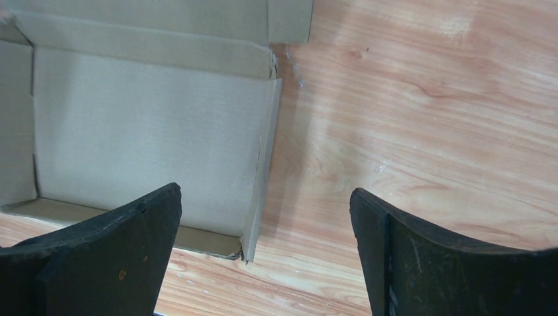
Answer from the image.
the box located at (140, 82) left-right offset from the jaws (centimeters; count right as positive) = -10.0
approach-axis distance from the fingertips to the box (centimeters) = 10.1
